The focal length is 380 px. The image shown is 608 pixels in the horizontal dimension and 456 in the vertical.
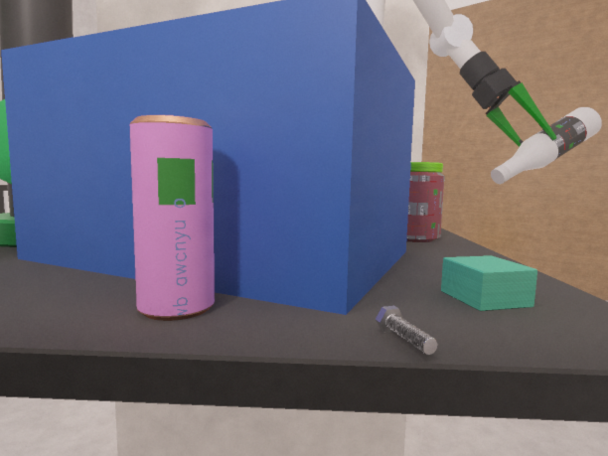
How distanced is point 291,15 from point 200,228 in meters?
0.160

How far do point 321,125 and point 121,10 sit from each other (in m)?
0.969

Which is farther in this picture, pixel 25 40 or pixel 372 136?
pixel 25 40

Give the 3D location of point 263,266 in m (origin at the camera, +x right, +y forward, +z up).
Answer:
(-0.031, 0.299, -0.030)

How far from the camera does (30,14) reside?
0.481 metres

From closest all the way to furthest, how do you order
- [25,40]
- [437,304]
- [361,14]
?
[361,14], [437,304], [25,40]

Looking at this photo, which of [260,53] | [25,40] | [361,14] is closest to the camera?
[361,14]

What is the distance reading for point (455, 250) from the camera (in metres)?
0.525

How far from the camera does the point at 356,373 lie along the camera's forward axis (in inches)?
8.12

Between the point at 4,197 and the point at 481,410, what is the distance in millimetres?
2468

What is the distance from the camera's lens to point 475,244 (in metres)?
0.575

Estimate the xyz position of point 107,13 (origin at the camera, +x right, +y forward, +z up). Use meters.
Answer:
(-0.495, 0.969, 0.541)

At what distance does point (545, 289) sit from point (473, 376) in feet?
0.643

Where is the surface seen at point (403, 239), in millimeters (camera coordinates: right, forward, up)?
(127, 487, -15)

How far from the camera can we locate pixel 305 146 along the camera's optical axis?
0.273m

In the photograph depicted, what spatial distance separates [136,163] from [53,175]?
0.665 ft

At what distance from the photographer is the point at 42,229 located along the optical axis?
0.405 m

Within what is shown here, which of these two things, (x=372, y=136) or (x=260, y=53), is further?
(x=372, y=136)

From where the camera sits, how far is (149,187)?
243 mm

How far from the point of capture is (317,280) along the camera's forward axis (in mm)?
281

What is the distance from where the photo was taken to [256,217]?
296 millimetres

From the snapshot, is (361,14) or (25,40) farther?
(25,40)

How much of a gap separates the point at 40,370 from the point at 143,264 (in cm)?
7.8
